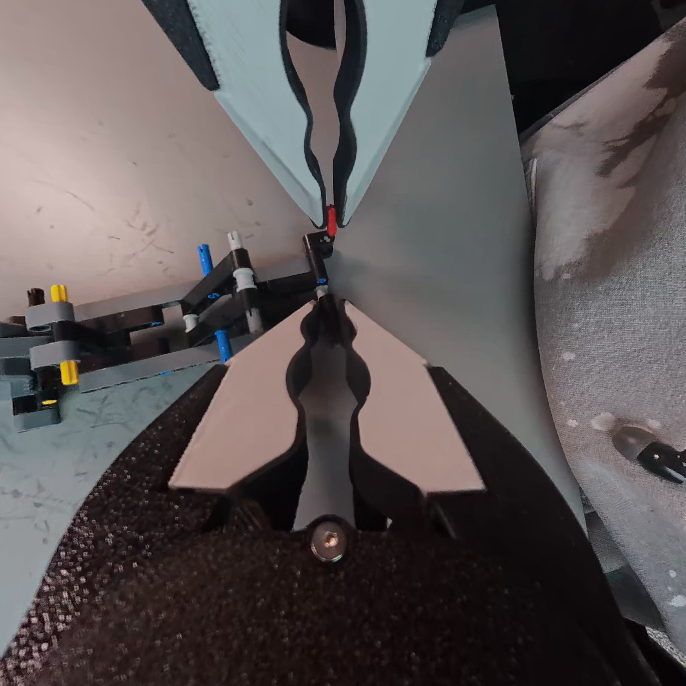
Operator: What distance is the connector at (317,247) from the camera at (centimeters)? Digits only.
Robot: 15.3
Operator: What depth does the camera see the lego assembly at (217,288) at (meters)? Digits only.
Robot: 0.128
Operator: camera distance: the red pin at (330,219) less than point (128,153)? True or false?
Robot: true
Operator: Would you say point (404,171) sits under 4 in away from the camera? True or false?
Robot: false
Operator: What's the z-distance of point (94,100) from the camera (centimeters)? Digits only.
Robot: 18.0
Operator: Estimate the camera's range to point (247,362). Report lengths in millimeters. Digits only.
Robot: 97
